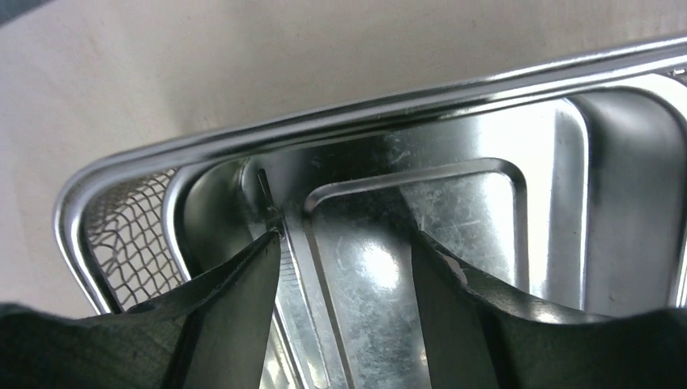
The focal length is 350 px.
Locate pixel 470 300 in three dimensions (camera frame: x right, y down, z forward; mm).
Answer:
(28, 24, 80)

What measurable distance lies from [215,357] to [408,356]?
0.127 metres

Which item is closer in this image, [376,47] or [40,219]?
[376,47]

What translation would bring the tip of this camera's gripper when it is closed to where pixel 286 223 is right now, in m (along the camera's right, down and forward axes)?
(-0.026, -0.006, 0.007)

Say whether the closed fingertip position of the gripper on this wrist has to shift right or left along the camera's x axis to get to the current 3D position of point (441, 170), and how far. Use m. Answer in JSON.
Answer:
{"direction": "right", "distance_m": 0.040}

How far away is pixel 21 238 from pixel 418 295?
0.200 m

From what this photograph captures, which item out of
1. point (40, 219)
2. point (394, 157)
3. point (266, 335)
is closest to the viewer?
point (266, 335)

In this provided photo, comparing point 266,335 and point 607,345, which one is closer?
point 607,345

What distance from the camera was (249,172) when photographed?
0.489 feet

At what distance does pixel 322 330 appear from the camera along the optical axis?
0.582 feet

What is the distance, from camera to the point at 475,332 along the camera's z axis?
76mm

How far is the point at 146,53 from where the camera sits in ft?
0.463

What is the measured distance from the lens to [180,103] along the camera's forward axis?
0.147m

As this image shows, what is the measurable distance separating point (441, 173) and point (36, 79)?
0.176 metres

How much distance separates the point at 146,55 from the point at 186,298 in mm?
111

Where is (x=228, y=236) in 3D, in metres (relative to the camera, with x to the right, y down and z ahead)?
(-0.051, 0.017, 0.149)

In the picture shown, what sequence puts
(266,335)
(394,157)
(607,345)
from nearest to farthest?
(607,345) → (266,335) → (394,157)

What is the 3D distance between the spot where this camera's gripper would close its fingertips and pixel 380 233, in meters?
0.018

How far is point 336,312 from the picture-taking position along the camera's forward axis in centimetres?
17.3

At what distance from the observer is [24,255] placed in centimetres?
18.1

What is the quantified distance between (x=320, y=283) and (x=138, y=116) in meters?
0.110

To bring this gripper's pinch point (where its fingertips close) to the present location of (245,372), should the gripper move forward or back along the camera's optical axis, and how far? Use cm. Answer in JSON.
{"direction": "back", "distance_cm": 5.0}

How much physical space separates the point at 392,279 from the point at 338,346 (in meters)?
0.049

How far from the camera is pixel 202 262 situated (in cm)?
13.0

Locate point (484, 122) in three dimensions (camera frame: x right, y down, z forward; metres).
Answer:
(0.053, -0.029, 0.137)

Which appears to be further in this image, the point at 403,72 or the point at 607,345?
the point at 403,72

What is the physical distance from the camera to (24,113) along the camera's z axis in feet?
0.504
